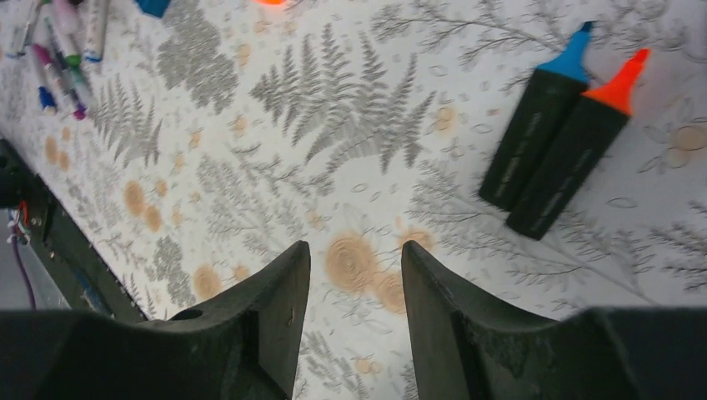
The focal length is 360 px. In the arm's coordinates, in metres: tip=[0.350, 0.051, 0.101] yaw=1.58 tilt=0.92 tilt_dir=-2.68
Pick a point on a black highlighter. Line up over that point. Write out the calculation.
Black highlighter: pixel (558, 82)
Where the gripper would land: (431, 222)
Gap right in the image ~ 0.070 m
Gap up in the image ~ 0.074 m
Image right, in the arm's axes = (cos(yaw), sin(yaw)) = (cos(1.58), sin(1.58)) = (-0.009, 1.000)
Image up, in the arm's axes = (-sin(yaw), cos(yaw)) = (-1.000, -0.009)
Move = gap right * image right + gap up * image up = 0.070 * (-0.009, 1.000) + 0.074 * (-1.000, -0.009) = (-0.075, 0.069) m
New position = tip + move = (0.350, 0.051) + (-0.075, 0.069) = (0.275, 0.120) m
Length of the move = sqrt((-0.075)**2 + 0.069**2) = 0.102 m
Already lined up (within 0.02 m)? 0.102 >= 0.02, so no
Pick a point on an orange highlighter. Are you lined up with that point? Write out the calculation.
Orange highlighter: pixel (599, 116)
Where the gripper would land: (431, 222)
Gap right in the image ~ 0.088 m
Gap up in the image ~ 0.057 m
Image right, in the arm's axes = (cos(yaw), sin(yaw)) = (cos(1.58), sin(1.58)) = (-0.009, 1.000)
Image up, in the arm's axes = (-sin(yaw), cos(yaw)) = (-1.000, -0.009)
Move = gap right * image right + gap up * image up = 0.088 * (-0.009, 1.000) + 0.057 * (-1.000, -0.009) = (-0.058, 0.087) m
New position = tip + move = (0.350, 0.051) + (-0.058, 0.087) = (0.292, 0.138) m
Length of the move = sqrt((-0.058)**2 + 0.087**2) = 0.105 m
Lined up (within 0.02 m)? 0.105 >= 0.02, so no
